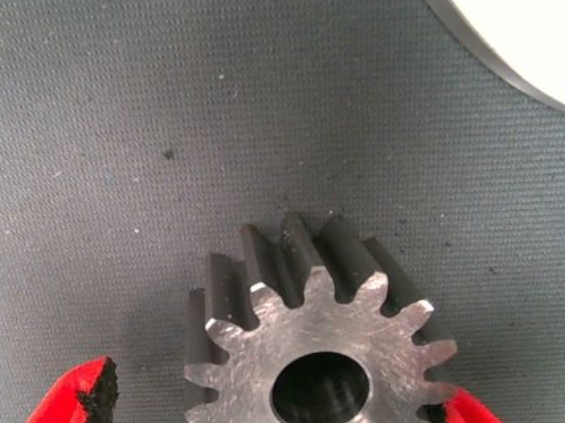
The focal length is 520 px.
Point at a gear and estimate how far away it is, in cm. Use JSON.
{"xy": [320, 384], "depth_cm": 8.6}
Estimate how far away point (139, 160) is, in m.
0.086
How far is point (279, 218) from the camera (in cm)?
9.2
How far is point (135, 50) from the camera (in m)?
0.079
